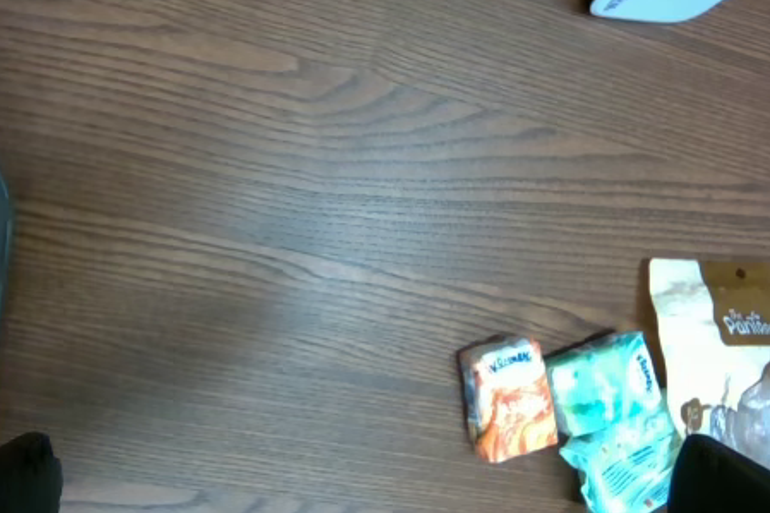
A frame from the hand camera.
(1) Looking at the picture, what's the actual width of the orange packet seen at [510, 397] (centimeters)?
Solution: roughly 5.7 centimeters
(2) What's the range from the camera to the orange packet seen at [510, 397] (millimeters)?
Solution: roughly 363 millimeters
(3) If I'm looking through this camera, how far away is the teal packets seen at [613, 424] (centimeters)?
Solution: roughly 38.0 centimeters
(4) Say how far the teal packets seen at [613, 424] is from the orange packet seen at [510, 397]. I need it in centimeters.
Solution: roughly 8.2 centimeters
